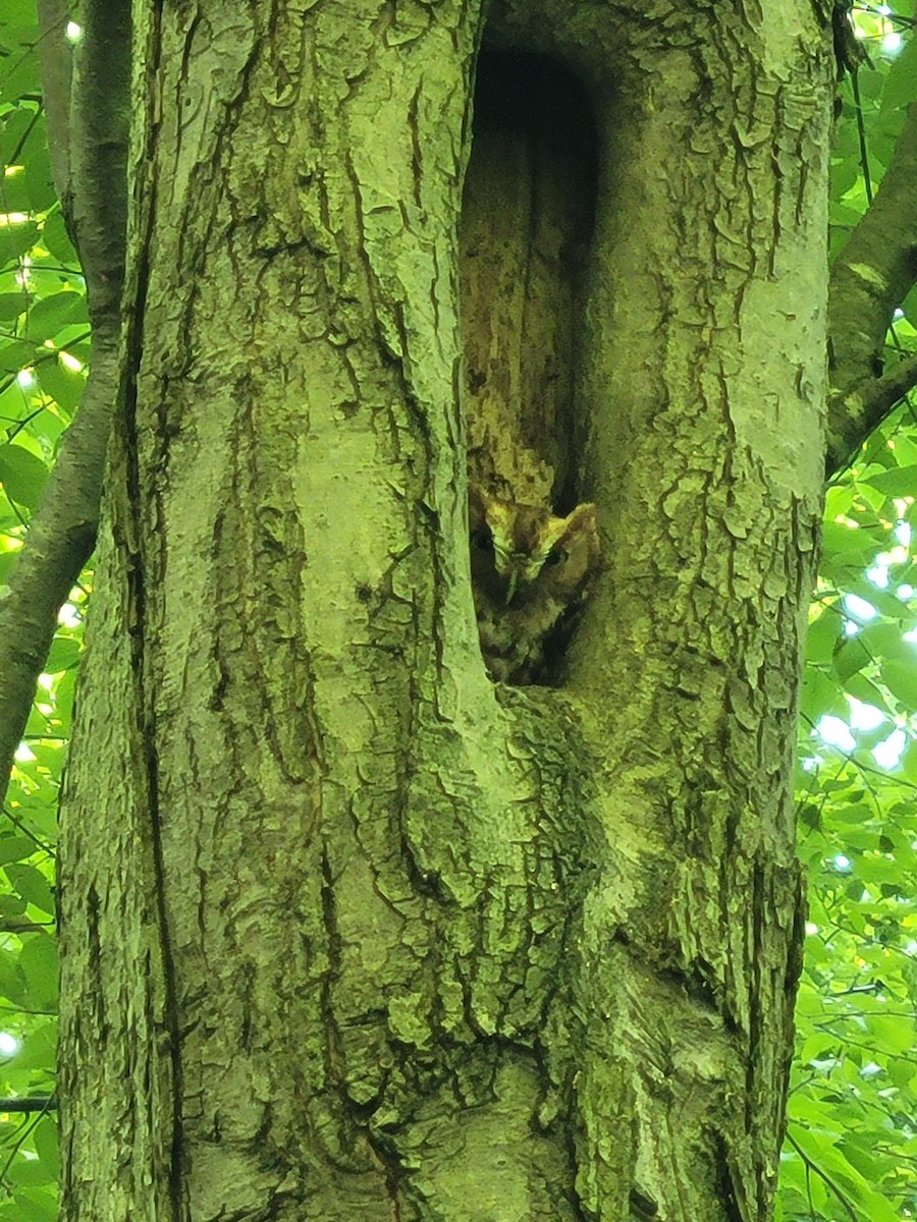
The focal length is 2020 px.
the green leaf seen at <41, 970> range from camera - 1.6 m
